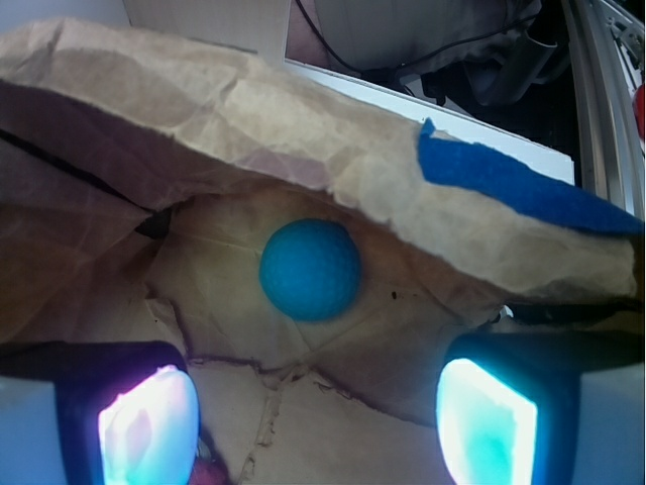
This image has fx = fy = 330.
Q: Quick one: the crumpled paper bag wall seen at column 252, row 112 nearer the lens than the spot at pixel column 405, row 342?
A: Yep.
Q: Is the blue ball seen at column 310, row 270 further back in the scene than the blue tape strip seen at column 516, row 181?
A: Yep.
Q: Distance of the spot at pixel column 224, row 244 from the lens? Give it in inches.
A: Approximately 5.8 in.
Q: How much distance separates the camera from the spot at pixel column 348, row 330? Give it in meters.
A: Approximately 0.147 m.
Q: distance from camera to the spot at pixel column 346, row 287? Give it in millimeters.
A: Approximately 126 mm.
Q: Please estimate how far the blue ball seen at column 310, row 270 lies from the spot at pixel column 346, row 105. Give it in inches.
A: Approximately 3.0 in.
